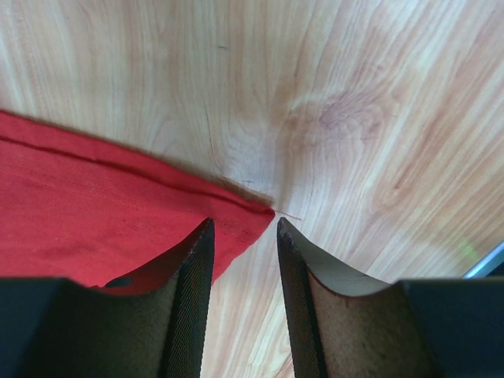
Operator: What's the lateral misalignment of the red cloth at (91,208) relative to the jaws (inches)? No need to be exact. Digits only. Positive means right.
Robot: -3
